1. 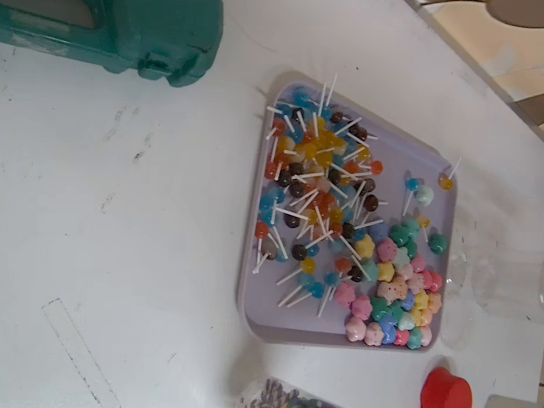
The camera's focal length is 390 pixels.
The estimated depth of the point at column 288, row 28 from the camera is 375 millimetres.
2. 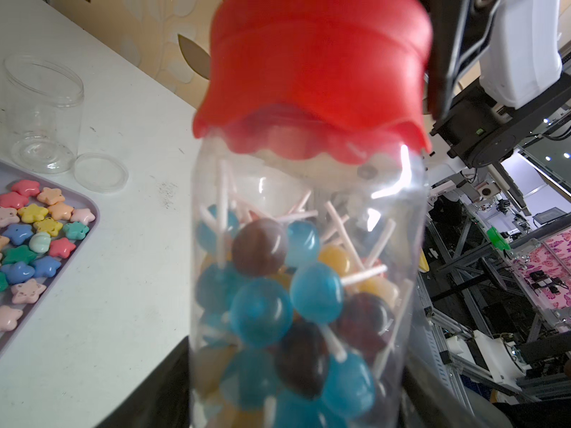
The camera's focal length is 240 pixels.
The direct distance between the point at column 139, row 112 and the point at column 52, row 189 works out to 243 millimetres.
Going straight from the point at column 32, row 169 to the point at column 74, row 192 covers 59 millimetres.
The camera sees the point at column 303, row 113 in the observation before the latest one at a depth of 366 millimetres.
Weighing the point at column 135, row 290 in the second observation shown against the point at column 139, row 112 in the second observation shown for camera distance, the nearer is the point at column 135, row 290 in the second observation shown.
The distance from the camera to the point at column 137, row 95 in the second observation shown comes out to 512 millimetres.
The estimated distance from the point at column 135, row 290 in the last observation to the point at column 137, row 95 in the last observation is 400 millimetres.
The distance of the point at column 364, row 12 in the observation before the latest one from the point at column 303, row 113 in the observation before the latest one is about 155 millimetres.
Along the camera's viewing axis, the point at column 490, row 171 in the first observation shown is 619 millimetres out.
